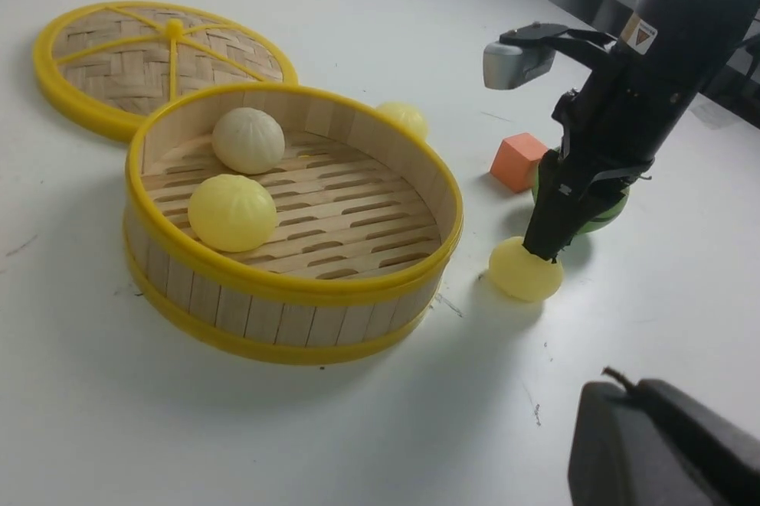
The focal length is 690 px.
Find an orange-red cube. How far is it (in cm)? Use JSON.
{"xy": [518, 162], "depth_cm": 62.8}
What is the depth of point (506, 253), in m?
0.50
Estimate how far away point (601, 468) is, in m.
0.10
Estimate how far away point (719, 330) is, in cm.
56.3
